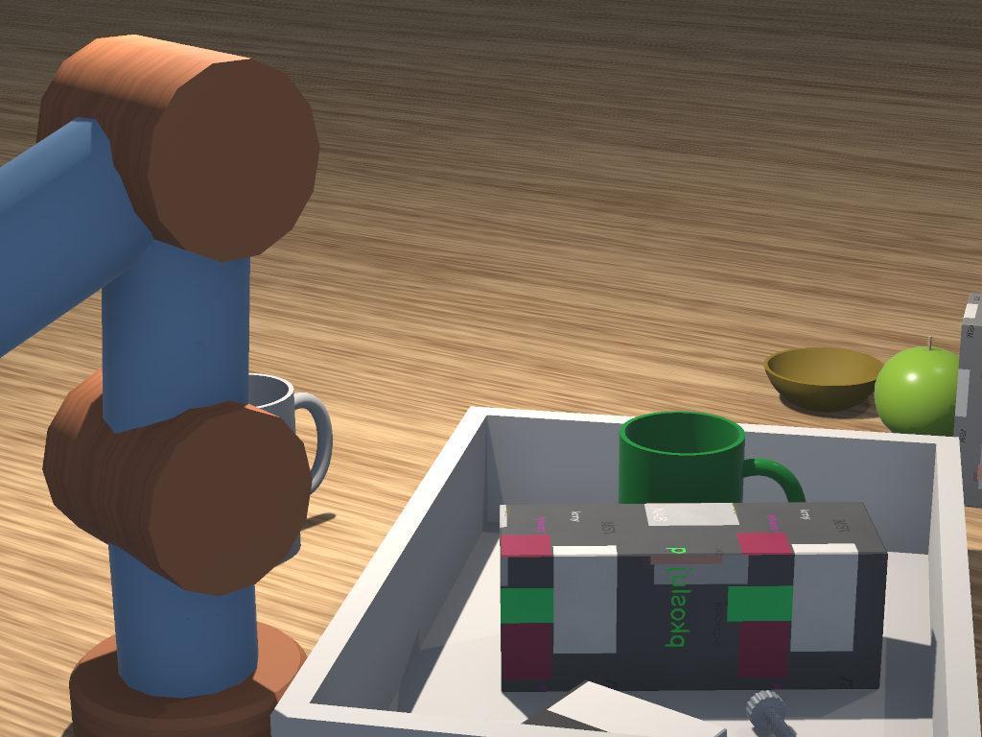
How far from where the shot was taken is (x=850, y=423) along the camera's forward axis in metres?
1.357

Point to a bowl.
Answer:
(826, 372)

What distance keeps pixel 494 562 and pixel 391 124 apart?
137.3 centimetres

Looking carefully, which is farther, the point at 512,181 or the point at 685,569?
the point at 512,181

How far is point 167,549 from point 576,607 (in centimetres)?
22.3

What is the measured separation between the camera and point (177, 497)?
0.849 metres

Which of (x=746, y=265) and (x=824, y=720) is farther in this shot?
(x=746, y=265)

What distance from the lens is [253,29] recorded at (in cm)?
322.6

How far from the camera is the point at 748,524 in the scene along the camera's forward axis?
0.983 meters

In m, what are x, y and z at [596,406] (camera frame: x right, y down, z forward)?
(0.079, 0.028, 1.397)

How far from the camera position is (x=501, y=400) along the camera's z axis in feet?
4.629

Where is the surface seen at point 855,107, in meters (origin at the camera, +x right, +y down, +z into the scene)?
(0.488, -0.348, 2.499)

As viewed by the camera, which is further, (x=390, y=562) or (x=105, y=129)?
(x=390, y=562)

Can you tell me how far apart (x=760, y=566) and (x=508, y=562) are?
12.8 centimetres

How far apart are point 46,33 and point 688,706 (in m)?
2.522

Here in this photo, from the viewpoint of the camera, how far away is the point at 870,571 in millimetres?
952

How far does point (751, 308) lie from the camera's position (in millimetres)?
1631

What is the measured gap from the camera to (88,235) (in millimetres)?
815
